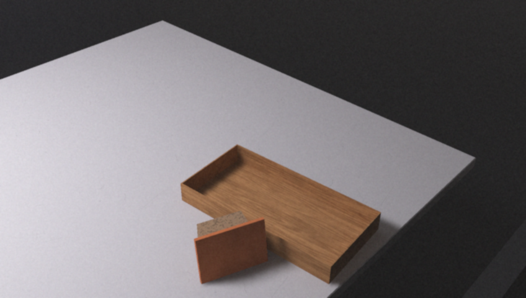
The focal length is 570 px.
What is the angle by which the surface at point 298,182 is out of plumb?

Approx. 0 degrees.

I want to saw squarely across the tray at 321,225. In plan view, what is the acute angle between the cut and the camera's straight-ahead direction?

Approx. 38 degrees.

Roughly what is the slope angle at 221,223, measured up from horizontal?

Approx. 0 degrees.

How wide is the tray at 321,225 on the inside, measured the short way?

Approx. 7 inches.

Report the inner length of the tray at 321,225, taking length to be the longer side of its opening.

Approx. 15 inches.

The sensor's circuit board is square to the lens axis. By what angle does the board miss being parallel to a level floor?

Approx. 54 degrees.

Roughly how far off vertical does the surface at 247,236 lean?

Approx. 11 degrees.

